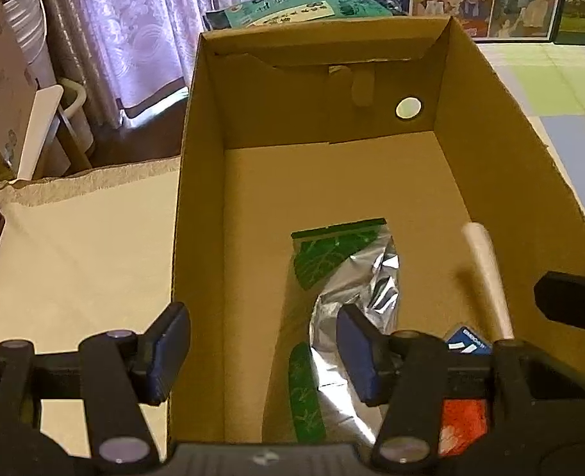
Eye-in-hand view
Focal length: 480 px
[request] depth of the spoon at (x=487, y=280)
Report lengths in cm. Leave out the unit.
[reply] 32.2
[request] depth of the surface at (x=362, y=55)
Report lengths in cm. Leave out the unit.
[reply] 37.1
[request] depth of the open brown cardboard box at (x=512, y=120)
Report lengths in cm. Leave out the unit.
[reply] 28.5
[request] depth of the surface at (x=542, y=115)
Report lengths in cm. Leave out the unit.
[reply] 46.2
